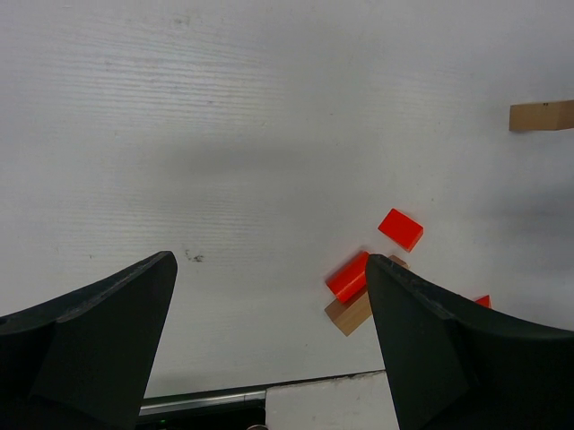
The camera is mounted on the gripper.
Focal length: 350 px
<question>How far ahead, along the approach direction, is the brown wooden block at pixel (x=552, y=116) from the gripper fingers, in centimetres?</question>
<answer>About 19.0 cm</answer>
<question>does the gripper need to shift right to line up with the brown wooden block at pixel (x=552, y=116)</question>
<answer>Yep</answer>
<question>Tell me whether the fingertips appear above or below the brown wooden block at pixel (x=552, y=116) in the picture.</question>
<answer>Below</answer>
